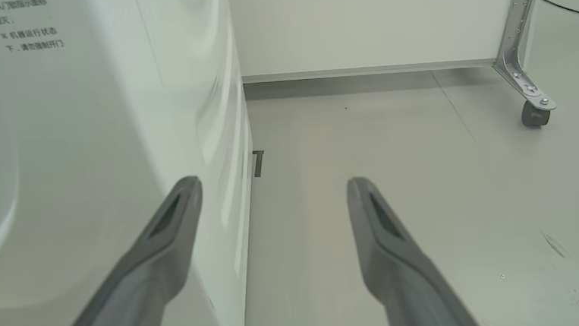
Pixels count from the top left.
**Question:** Camera distance of the washing machine at column 99, row 108?
**Answer:** 7.8 in

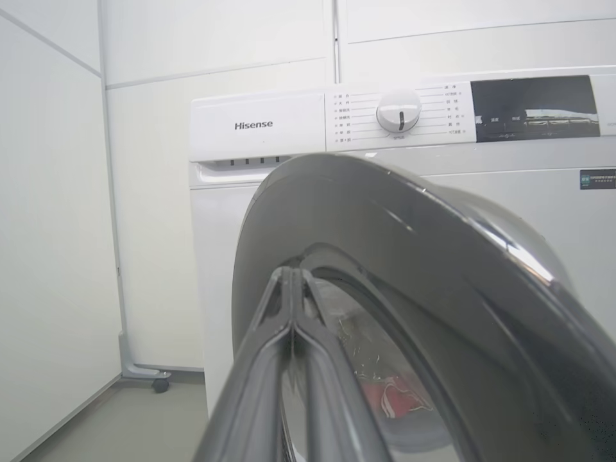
**Question:** Camera distance of the spot at pixel column 580, row 106?
**Answer:** 14.2 in

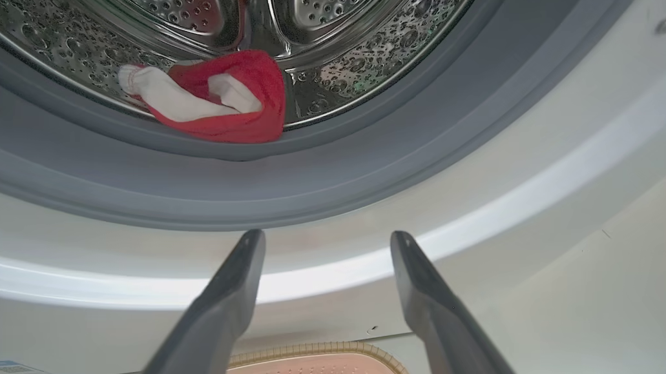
**Question:** Camera distance of the spot at pixel column 63, row 84?
**Answer:** 6.8 in

